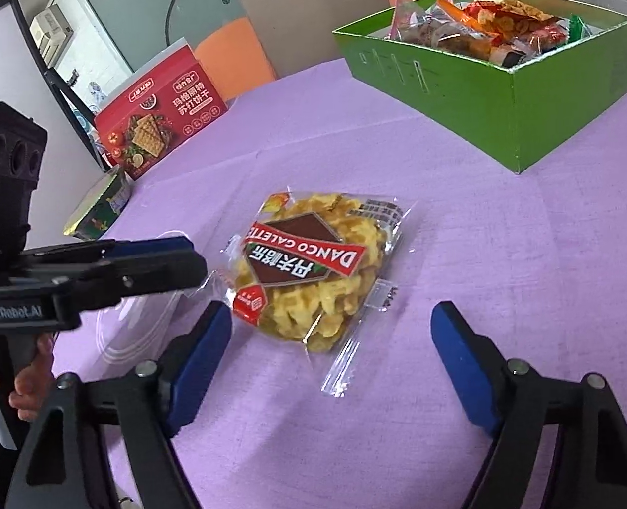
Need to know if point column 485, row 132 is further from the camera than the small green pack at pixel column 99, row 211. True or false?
false
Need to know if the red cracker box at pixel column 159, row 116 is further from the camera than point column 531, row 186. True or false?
true
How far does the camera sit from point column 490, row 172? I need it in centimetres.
It's roughly 16.1 centimetres from the lens.
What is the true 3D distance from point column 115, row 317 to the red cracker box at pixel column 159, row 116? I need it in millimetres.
Estimated: 368 millimetres.
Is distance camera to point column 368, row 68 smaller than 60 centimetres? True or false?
true
